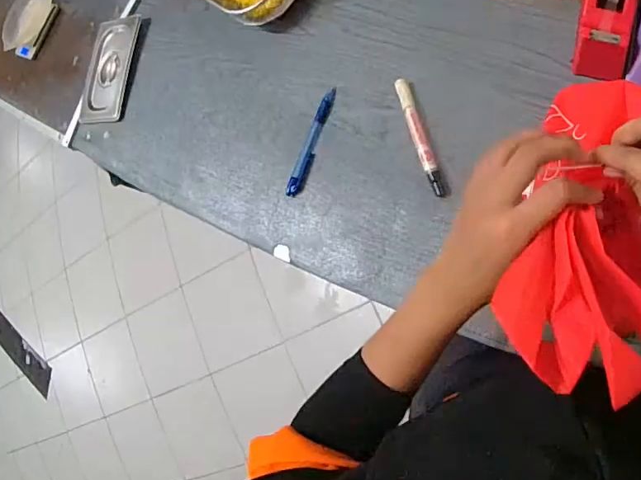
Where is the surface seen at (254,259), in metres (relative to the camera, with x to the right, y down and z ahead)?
(-0.200, 0.060, 1.529)

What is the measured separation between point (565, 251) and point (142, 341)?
164.7 cm

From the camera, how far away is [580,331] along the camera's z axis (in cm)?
24.2

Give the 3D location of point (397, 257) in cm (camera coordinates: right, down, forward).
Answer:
(8.4, 1.9, 55.1)

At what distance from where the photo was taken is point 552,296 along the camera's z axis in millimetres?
248

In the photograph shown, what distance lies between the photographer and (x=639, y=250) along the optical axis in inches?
11.90

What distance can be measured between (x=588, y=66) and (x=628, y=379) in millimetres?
389

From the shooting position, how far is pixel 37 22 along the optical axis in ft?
2.890

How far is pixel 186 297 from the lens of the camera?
161.9 cm

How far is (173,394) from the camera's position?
64.03 inches

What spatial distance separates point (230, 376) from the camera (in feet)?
5.060

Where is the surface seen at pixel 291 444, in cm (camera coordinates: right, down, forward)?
(-3.0, 15.4, 36.7)

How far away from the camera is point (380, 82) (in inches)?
22.84

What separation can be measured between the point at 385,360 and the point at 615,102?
27.4 cm

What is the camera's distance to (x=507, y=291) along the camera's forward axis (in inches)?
10.12
